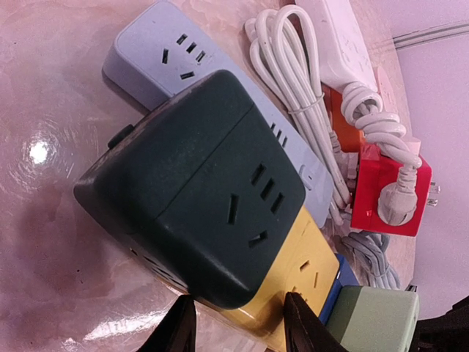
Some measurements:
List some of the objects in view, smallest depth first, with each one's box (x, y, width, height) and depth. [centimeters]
1. black power socket: [74, 71, 231, 238], 6.3 cm
2. white power strip: [103, 1, 230, 226], 10.2 cm
3. pale green plastic block: [327, 286, 92, 66], 10.4 cm
4. yellow power socket: [215, 206, 124, 146], 10.7 cm
5. white coiled cable: [245, 5, 105, 219], 16.0 cm
6. white power strip: [295, 0, 82, 92], 16.4 cm
7. red plug adapter: [350, 144, 82, 93], 17.3 cm
8. white coiled cable: [341, 82, 81, 144], 18.1 cm
9. orange plastic block: [330, 89, 35, 64], 21.2 cm
10. gray cable: [341, 231, 59, 59], 22.7 cm

